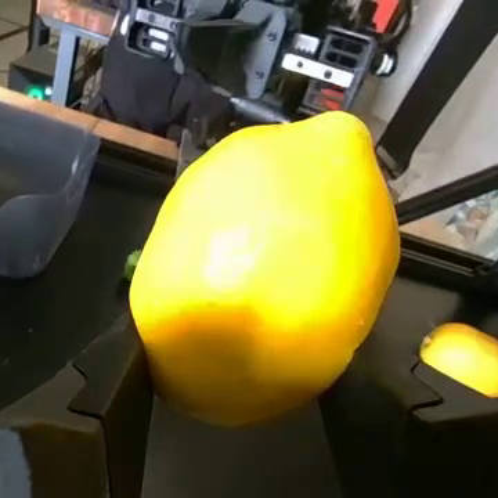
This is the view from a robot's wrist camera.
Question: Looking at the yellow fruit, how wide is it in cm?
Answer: Looks like 5.2 cm.

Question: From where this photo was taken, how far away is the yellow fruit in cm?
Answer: It's 7.2 cm away.

